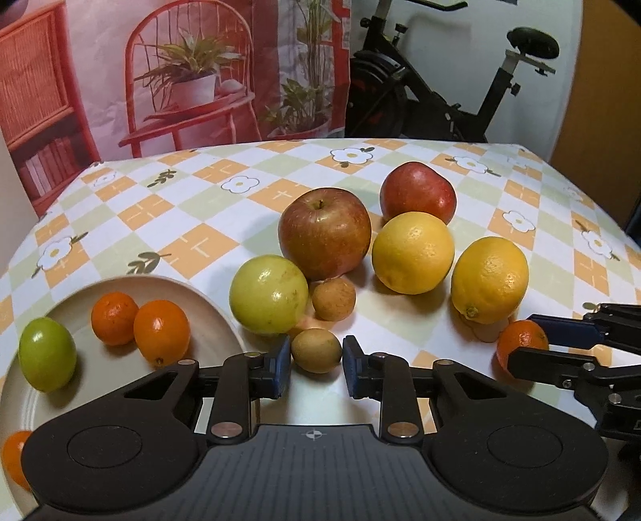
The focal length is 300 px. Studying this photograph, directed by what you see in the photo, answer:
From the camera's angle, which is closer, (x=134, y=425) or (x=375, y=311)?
(x=134, y=425)

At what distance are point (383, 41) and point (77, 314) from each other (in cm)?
137.6

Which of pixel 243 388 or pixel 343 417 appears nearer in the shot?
pixel 243 388

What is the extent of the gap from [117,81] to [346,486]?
2.699 feet

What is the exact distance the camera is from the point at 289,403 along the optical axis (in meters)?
0.155

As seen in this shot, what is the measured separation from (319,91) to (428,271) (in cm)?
111.0

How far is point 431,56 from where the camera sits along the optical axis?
43.35 inches

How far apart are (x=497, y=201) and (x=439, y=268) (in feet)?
0.676

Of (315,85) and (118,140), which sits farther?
(315,85)

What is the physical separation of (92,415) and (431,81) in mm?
1617

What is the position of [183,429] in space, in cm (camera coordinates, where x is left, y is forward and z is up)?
(2.9, 5.6, -3.5)

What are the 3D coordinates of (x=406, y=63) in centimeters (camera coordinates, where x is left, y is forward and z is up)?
(-38.7, 99.9, 87.3)

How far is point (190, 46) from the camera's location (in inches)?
23.01

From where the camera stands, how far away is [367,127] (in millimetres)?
1291

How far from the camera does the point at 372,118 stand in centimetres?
124.8

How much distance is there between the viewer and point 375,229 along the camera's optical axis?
26.6 cm

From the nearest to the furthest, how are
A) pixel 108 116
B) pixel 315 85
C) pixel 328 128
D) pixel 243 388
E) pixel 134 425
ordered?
pixel 134 425 < pixel 243 388 < pixel 108 116 < pixel 315 85 < pixel 328 128

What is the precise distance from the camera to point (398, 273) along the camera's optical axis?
0.186 meters

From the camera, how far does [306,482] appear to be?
4.4 centimetres

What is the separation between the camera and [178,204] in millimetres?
300

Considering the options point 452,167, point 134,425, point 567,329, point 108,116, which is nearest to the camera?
point 134,425

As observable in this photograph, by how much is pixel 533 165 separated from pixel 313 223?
0.484 meters

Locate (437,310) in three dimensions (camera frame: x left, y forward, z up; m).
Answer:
(-0.087, 0.200, -0.028)
